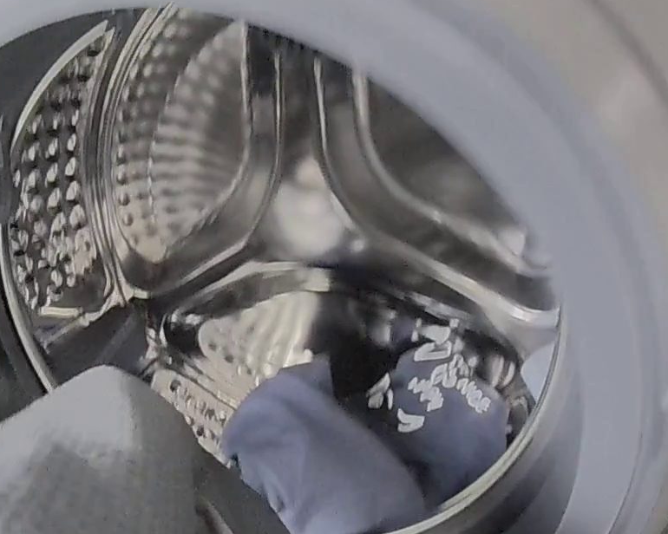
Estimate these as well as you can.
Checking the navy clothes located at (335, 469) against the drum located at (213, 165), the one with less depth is the navy clothes.
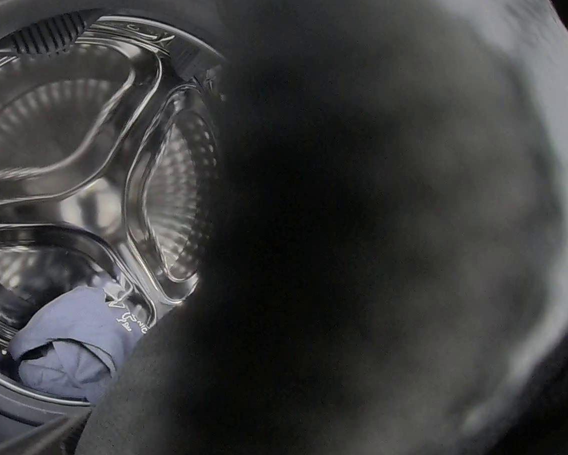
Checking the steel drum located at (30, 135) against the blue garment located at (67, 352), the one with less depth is the blue garment.
